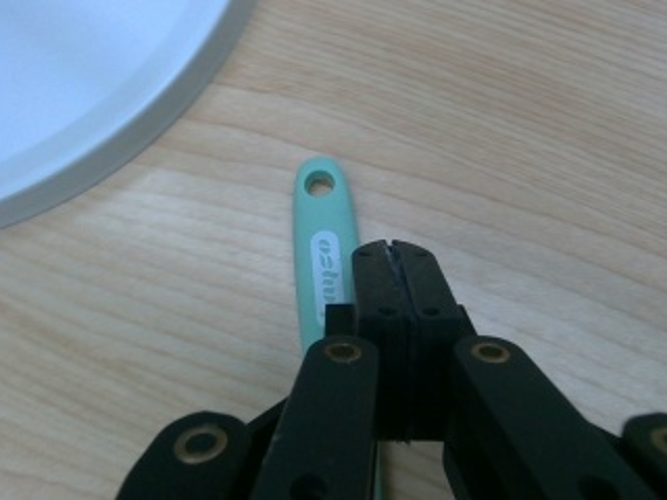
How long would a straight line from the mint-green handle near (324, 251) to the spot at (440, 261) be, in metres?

0.039m

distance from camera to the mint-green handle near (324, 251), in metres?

0.096m

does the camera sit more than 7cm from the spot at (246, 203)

yes

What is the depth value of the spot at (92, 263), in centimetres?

12.8cm

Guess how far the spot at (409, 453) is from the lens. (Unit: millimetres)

96mm

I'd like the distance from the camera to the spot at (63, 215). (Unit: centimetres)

13.3cm

